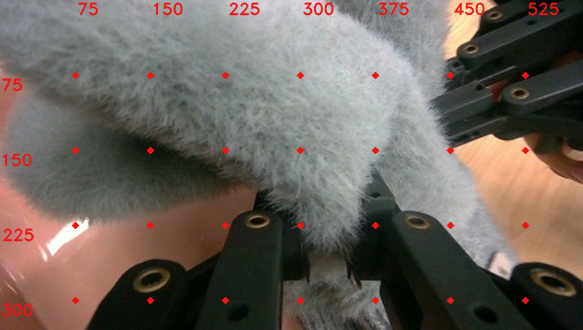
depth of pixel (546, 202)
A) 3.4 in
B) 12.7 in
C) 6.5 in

B

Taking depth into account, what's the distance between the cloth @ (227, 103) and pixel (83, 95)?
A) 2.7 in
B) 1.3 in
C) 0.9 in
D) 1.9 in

B

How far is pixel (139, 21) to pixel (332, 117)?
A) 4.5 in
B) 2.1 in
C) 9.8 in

B

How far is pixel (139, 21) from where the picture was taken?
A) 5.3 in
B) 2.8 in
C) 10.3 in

B

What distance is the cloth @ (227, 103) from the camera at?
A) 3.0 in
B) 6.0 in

A

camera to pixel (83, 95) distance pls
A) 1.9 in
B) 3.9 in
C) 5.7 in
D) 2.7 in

D

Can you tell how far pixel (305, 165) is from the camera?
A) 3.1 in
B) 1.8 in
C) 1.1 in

A

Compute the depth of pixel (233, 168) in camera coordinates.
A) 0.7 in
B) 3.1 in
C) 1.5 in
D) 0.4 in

B

